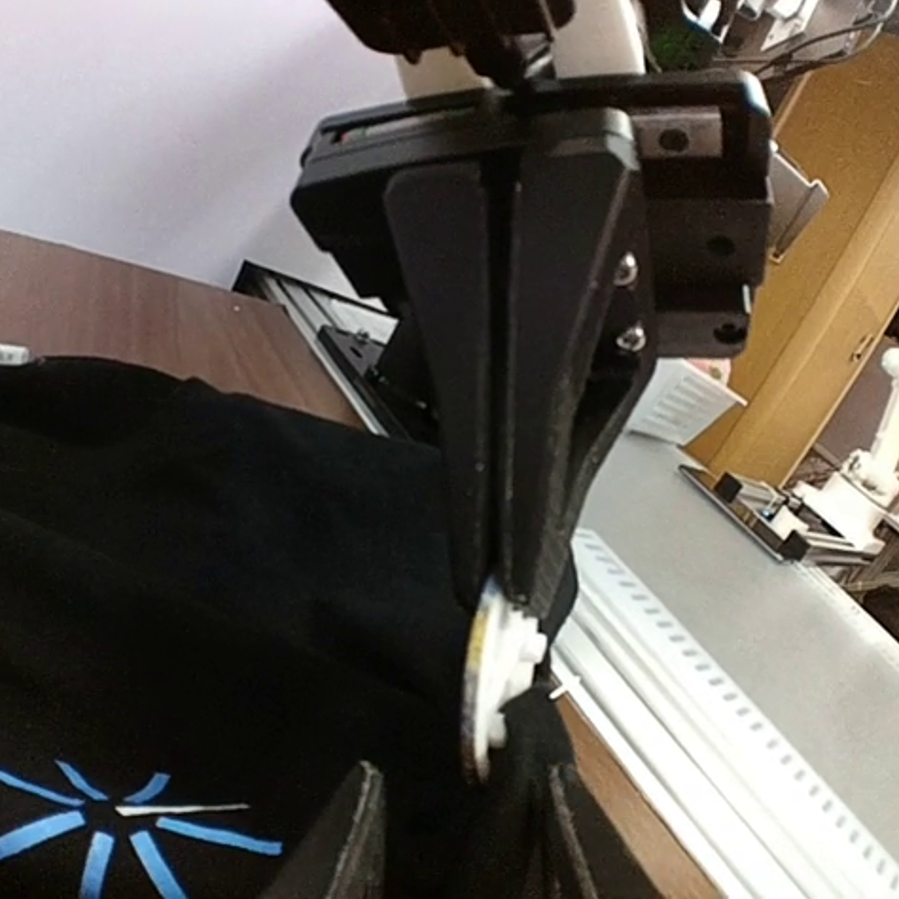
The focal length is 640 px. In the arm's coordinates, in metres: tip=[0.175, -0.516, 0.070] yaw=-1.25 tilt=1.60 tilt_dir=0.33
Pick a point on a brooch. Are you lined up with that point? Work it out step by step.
Brooch: at (491, 693)
Spot straight below the gripper: (464, 793)
Error right in the picture ≈ -0.002 m
Error up in the picture ≈ 0.010 m
Picture right, in the arm's axes = (cos(yaw), sin(yaw)) = (cos(-1.25), sin(-1.25)) = (0.315, -0.949)
Picture up, in the arm's axes = (-sin(yaw), cos(yaw)) = (0.949, 0.315)
Move = error right * picture right + error up * picture up = -0.002 * (0.315, -0.949) + 0.010 * (0.949, 0.315) = (0.009, 0.005) m
Goal = tip + move = (0.175, -0.516) + (0.009, 0.005) = (0.184, -0.511) m
Distance to move = sqrt(0.009^2 + 0.005^2) = 0.010 m
Lined up (within 0.02 m)? 0.010 < 0.02, so yes
